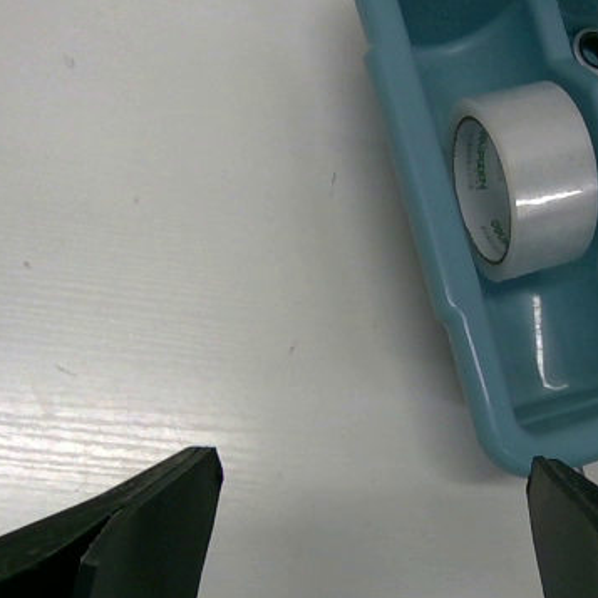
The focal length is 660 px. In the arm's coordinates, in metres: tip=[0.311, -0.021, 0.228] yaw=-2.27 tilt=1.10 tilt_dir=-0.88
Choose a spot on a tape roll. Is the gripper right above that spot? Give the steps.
Tape roll: at (523, 159)
Where the gripper would land: (254, 494)
Error right in the image ≈ 0.107 m
Error up in the image ≈ 0.158 m
Image right, in the arm's axes = (cos(yaw), sin(yaw)) = (cos(-2.27), sin(-2.27)) = (-0.644, -0.765)
Image up, in the arm's axes = (-sin(yaw), cos(yaw)) = (0.765, -0.644)
Move = error right × image right + error up × image up = 0.107 × (-0.644, -0.765) + 0.158 × (0.765, -0.644) = (0.052, -0.184) m
Goal = tip + move = (0.311, -0.021) + (0.052, -0.184) = (0.363, -0.205) m
Distance to move = √(0.052² + (-0.184)²) = 0.191 m
Lined up (within 0.02 m)? 0.191 ≥ 0.02, so no
